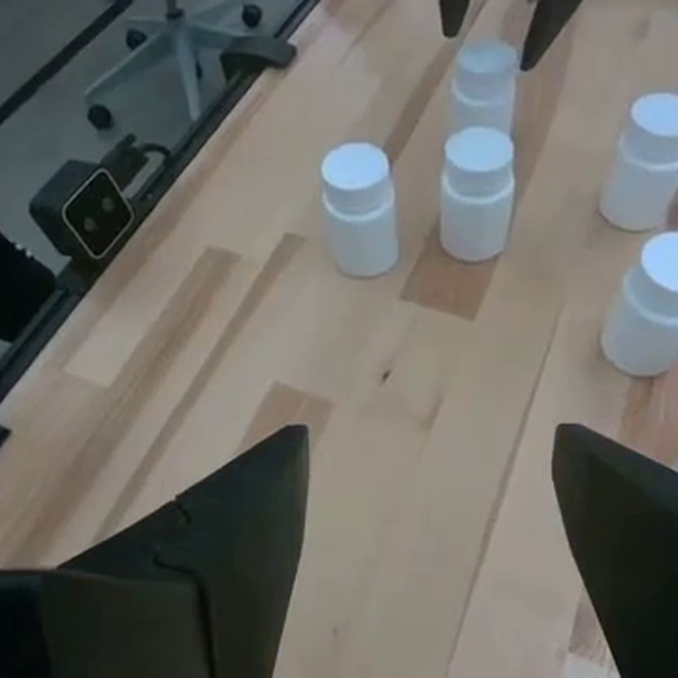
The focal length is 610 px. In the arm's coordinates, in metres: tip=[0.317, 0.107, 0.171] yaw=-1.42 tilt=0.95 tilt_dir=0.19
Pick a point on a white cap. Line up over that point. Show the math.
White cap: at (663, 113)
Where the gripper would land: (426, 626)
Offset right in the image: about 0.134 m
Offset up in the image: about 0.235 m
Image right, in the arm's axes = (cos(yaw), sin(yaw)) = (cos(-1.42), sin(-1.42)) = (0.150, -0.989)
Image up, in the arm's axes = (-sin(yaw), cos(yaw)) = (0.989, 0.150)
Move = offset right * image right + offset up * image up = 0.134 * (0.150, -0.989) + 0.235 * (0.989, 0.150) = (0.253, -0.097) m
New position = tip + move = (0.317, 0.107) + (0.253, -0.097) = (0.570, 0.010) m
Distance to move = sqrt(0.253^2 + (-0.097)^2) = 0.271 m
Lined up before the move (within 0.02 m)? 0.271 >= 0.02, so no
